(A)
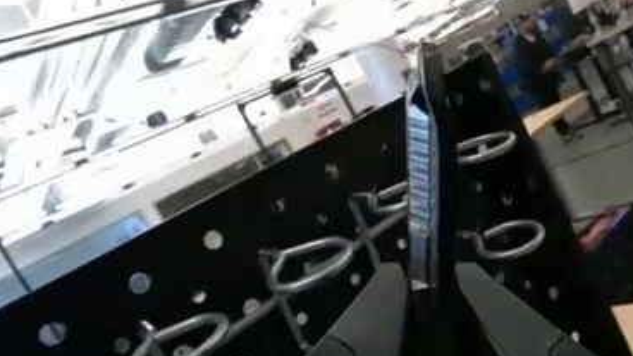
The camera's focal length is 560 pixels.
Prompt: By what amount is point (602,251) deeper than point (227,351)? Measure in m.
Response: 2.08 metres.

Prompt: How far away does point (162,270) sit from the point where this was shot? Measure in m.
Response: 0.17 metres.

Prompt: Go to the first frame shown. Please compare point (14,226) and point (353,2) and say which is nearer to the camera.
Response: Point (14,226).

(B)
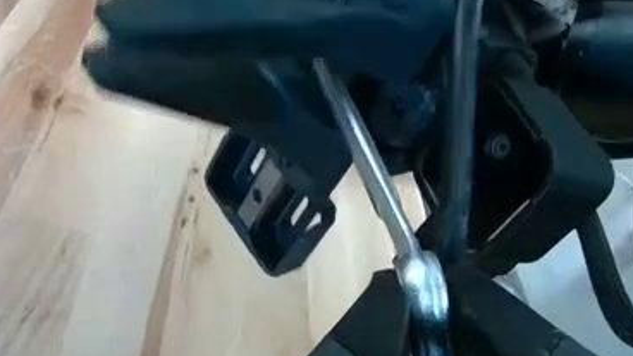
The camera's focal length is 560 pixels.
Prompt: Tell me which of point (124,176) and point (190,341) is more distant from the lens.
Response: Point (124,176).

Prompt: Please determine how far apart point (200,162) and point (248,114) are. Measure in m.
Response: 0.25 metres.

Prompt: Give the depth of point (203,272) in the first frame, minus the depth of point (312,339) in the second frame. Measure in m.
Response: -0.17 metres.

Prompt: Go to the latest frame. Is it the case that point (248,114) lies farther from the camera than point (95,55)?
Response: Yes.

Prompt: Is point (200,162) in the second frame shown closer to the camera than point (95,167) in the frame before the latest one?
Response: Yes.

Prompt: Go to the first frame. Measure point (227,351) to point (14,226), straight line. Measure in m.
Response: 4.56 metres.

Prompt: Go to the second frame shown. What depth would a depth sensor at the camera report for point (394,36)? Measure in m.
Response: 0.14 metres.

